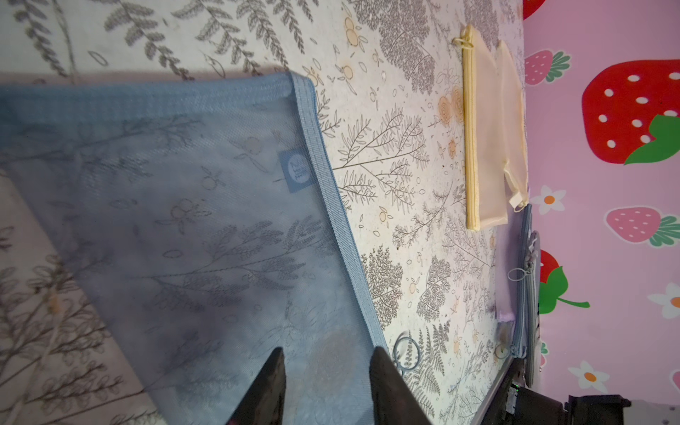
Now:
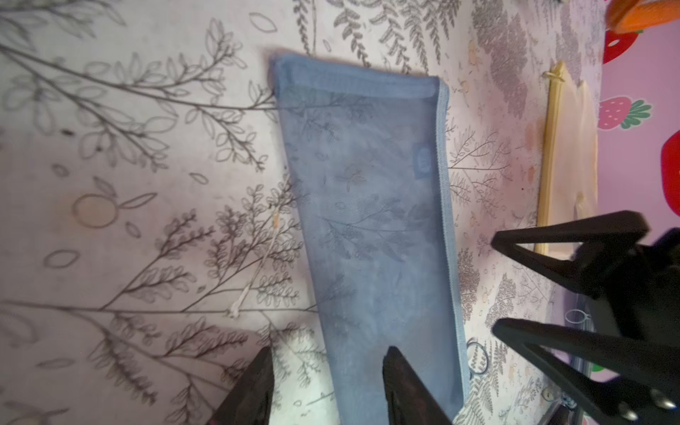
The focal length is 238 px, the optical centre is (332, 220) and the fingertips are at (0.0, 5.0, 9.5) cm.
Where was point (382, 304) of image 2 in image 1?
[268, 343]
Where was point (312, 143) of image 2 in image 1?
[101, 191]
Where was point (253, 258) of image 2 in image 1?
[21, 364]
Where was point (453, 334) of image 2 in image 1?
[368, 344]
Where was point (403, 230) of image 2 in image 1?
[285, 253]
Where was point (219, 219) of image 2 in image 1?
out of view
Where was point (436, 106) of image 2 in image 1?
[297, 106]
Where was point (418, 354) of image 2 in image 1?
[332, 377]
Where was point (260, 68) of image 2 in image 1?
out of view
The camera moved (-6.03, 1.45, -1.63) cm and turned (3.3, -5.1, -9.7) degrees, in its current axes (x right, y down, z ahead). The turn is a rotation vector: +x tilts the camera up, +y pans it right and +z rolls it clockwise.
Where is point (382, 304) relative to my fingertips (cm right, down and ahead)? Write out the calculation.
In image 1: (268, 343)
Lens distortion: small
Corrected for the turn = (268, 343) rotated by (-3.3, 5.1, 9.7) degrees = (268, 347)
Parallax in x = 268 − 382 = -114 px
Pixels from centre = 268 − 332 = -64 px
Depth = (focal length × move right − pixels from centre × move ahead) ÷ parallax = (238 × (-6.03) − (-64) × (-1.63)) ÷ (-114) = (-1435.14 − 104.32) ÷ (-114) = -1539.46 ÷ (-114) = 13.5 cm
Right of the camera ≈ 2.8 cm
Down from the camera ≈ 4.5 cm
From the fingertips = (right, down, depth) − fingertips = (2.8, 4.5, 13.5) − (0.0, 5.0, 9.5) = (2.8, -0.5, 4.0) cm
If I closed now, would that point be between the fingertips? no
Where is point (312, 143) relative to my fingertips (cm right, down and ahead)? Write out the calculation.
In image 1: (101, 191)
Lens distortion: small
Corrected for the turn = (101, 191) rotated by (-3.3, 5.1, 9.7) degrees = (147, 173)
Parallax in x = 147 − 312 = -165 px
Pixels from centre = 147 − 332 = -185 px
Depth = (focal length × move right − pixels from centre × move ahead) ÷ parallax = (238 × (-6.03) − (-185) × (-1.63)) ÷ (-165) = (-1435.14 − 301.55) ÷ (-165) = -1736.69 ÷ (-165) = 10.5 cm
Right of the camera ≈ -0.9 cm
Down from the camera ≈ -3.2 cm
From the fingertips = (right, down, depth) − fingertips = (-0.9, -3.2, 10.5) − (0.0, 5.0, 9.5) = (-0.9, -8.2, 1.0) cm
If I closed now, would that point be between the fingertips? no
